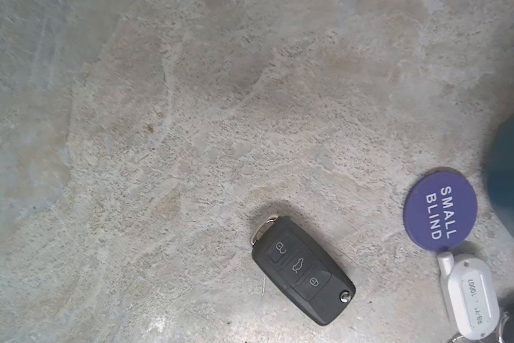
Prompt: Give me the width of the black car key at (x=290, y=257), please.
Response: Around 3.2 cm.

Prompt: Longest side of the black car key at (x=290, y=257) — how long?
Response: Around 6.5 cm.

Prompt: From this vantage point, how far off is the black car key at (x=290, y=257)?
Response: Around 18.2 cm.

